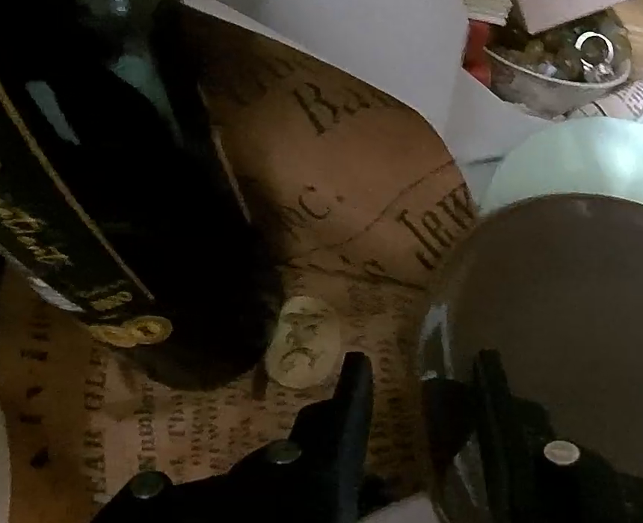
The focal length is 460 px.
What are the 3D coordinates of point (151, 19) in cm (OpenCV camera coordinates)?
(-3.7, -4.7, 7.9)

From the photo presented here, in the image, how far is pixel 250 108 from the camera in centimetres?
14.1

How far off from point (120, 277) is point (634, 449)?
15.8cm

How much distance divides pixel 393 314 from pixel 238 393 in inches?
2.60

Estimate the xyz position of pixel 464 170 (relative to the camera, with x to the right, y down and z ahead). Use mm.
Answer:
(61, -39, 190)

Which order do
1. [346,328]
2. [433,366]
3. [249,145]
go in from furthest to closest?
1. [346,328]
2. [249,145]
3. [433,366]

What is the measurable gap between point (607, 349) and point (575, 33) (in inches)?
7.00

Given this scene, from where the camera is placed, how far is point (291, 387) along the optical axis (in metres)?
0.16

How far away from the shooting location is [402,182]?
0.16 m

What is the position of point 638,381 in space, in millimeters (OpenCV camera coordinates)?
(108, 44, 129)

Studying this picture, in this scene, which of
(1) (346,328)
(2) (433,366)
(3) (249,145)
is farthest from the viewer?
(1) (346,328)

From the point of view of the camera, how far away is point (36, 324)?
153 mm

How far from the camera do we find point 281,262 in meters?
0.18

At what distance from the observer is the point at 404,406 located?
15.2cm

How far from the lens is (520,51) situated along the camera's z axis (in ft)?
0.68

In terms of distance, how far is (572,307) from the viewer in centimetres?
14.8

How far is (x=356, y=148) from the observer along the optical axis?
15.1 centimetres

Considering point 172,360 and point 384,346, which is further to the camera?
point 384,346

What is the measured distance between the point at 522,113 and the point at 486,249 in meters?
0.10

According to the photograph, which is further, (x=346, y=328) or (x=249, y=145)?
(x=346, y=328)

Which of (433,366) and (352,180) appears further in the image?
(352,180)

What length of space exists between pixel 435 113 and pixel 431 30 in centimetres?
3.0

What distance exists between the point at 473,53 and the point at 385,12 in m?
0.07
